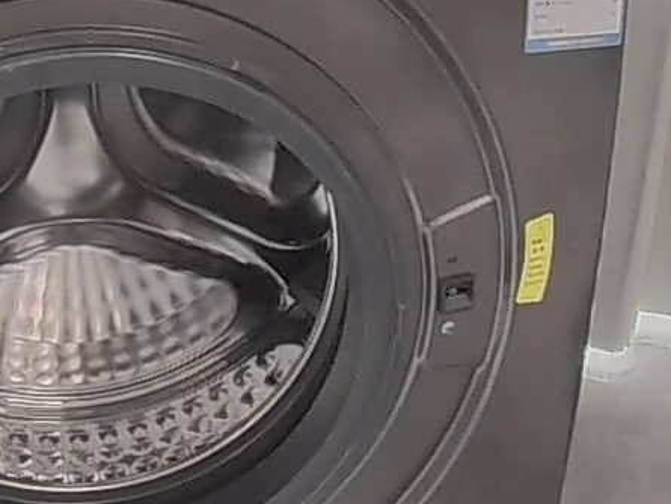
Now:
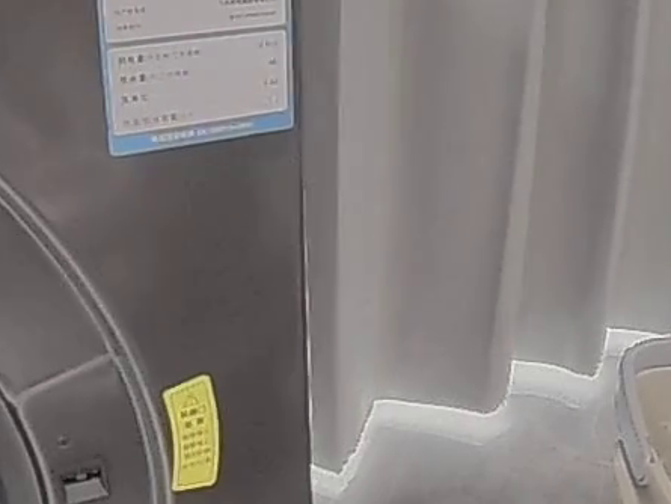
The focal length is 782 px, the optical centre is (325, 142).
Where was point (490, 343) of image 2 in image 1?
[624, 290]
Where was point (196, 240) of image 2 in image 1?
[561, 115]
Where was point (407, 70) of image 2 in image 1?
hidden
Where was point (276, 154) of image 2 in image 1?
[611, 61]
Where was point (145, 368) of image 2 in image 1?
[516, 206]
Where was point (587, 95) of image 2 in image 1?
out of view
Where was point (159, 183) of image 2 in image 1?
[547, 74]
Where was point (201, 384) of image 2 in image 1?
[547, 219]
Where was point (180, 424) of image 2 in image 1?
[530, 249]
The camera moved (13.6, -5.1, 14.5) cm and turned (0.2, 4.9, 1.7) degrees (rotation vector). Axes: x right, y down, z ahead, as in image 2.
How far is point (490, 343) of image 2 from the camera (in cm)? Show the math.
Match in image 1: (624, 290)
Lens distortion: too large to triangulate
Estimated depth ≈ 97.7 cm
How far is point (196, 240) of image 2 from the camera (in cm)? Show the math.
Match in image 1: (561, 115)
Lens distortion: small
Without the rotation = (561, 115) rotated by (-0.2, -4.9, -1.7) degrees = (489, 112)
Parallax in x = 489 − 196 = 293 px
Pixels from centre = 489 − 325 = 164 px
Depth = (focal length × move right − pixels from centre × move ahead) ÷ parallax = (782 × 13.6 − 164 × 14.5) ÷ 293 = (10635.2 − 2378) ÷ 293 = 8257.2 ÷ 293 = 28.2 cm
